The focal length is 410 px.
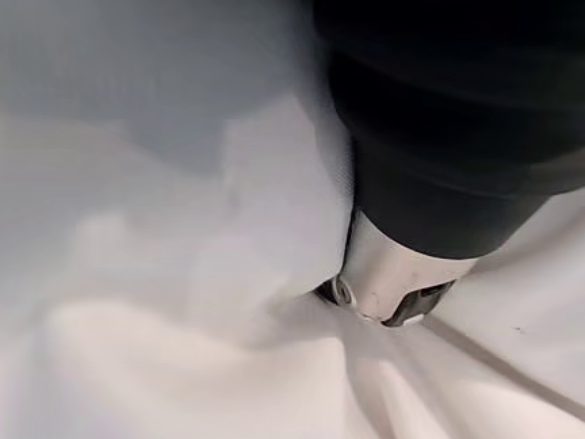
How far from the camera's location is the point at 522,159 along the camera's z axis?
3.27 inches

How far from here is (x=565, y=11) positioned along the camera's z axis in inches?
2.36

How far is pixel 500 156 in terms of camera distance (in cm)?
8.3

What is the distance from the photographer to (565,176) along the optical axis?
8.7cm

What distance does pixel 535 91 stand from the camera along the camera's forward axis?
0.085 meters

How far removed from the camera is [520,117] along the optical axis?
7.9 centimetres
